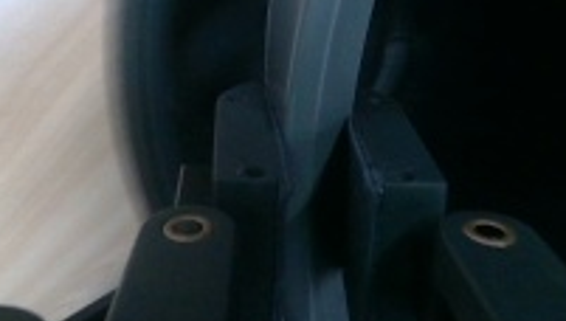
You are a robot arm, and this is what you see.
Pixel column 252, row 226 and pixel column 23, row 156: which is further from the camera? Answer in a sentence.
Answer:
Pixel column 23, row 156, it's more distant.
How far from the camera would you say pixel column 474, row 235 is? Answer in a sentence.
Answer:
It's 0.08 m away.
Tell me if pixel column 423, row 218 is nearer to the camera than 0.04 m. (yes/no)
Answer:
No
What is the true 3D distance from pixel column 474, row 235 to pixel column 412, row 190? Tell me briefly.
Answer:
0.01 m
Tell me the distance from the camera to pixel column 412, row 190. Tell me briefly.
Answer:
0.08 m or so.
